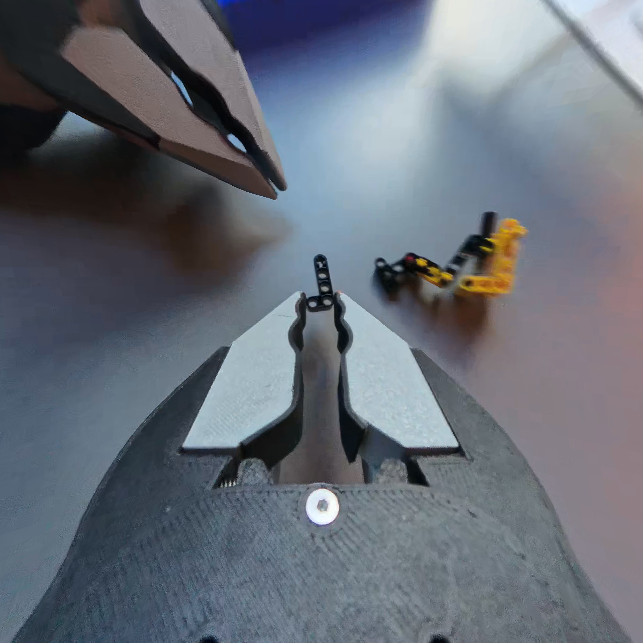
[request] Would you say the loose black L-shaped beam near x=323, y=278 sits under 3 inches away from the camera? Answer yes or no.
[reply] no
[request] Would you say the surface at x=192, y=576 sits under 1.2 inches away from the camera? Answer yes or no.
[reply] no
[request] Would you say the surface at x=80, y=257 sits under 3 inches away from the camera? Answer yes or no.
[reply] no
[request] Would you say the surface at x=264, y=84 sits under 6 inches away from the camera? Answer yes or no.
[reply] no
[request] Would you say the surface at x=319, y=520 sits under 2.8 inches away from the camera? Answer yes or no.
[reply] yes
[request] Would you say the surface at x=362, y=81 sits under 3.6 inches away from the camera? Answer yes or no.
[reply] no
